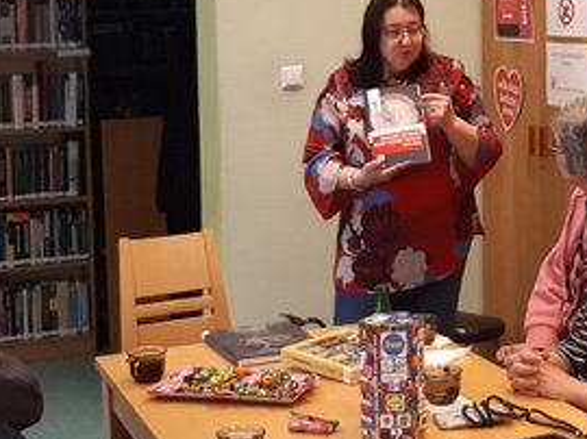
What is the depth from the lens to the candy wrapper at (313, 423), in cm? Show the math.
Edge pixels: (287, 421), (338, 429)
True size across the view ≈ 10.2 cm
Size in pixels = √((338 - 287)² + (429 - 421)²) = 52 px
Focal length ≈ 1230 px
Depth = focal length · true size / size in pixels = 1230 · 10.2 / 52 = 241.3 cm
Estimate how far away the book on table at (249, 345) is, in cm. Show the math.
Edge pixels: (211, 350), (309, 335)
True size across the view ≈ 24.5 cm
Size in pixels = √((309 - 211)² + (350 - 335)²) = 99 px
Depth = focal length · true size / size in pixels = 1230 · 24.5 / 99 = 304.4 cm
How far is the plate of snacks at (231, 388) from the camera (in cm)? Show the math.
Edge pixels: (161, 380), (313, 388)
True size across the view ≈ 33.4 cm
Size in pixels = √((313 - 161)² + (388 - 380)²) = 152 px
Depth = focal length · true size / size in pixels = 1230 · 33.4 / 152 = 270.3 cm
